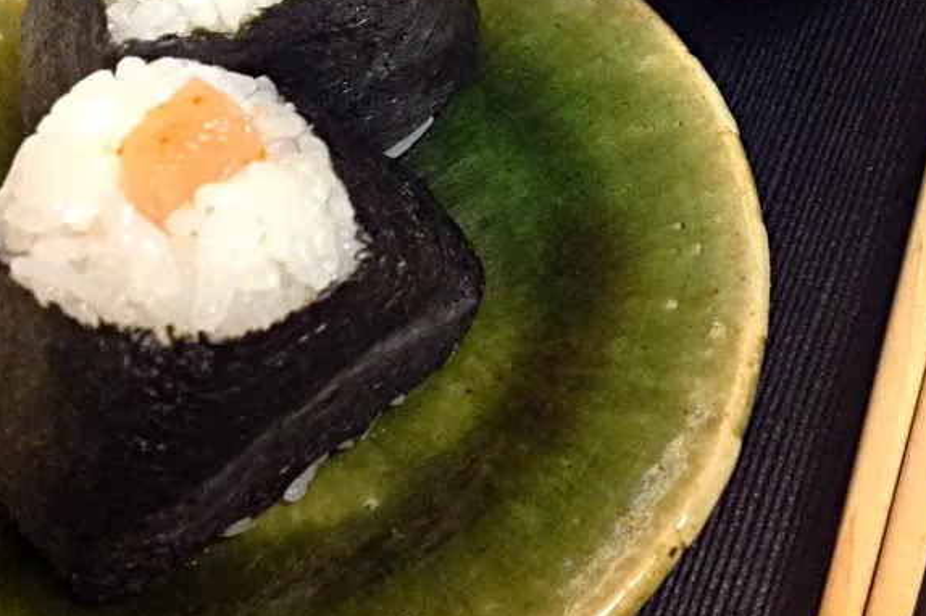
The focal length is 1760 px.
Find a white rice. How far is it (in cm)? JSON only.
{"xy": [197, 242], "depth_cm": 24.0}
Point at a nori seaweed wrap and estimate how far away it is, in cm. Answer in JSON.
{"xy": [205, 402], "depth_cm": 24.5}
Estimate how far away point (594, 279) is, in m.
0.279
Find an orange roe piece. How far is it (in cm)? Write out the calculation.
Position in the image: (186, 149)
Opposite edges: (125, 195), (241, 107)
Size in the image = sqrt((241 - 125)^2 + (195 - 107)^2) = 146 px
Actual size: about 2.0 cm
Depth = focal length * actual size / size in the image = 1760 * 2.0 / 146 = 24.1 cm
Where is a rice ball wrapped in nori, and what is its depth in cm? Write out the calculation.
Position in the image: (191, 315)
Opposite edges: (12, 518), (350, 141)
Size in the image = sqrt((350 - 12)^2 + (518 - 141)^2) = 506 px
Actual size: about 7.1 cm
Depth = focal length * actual size / size in the image = 1760 * 7.1 / 506 = 24.7 cm
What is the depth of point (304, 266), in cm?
24.8
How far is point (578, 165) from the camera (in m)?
0.291
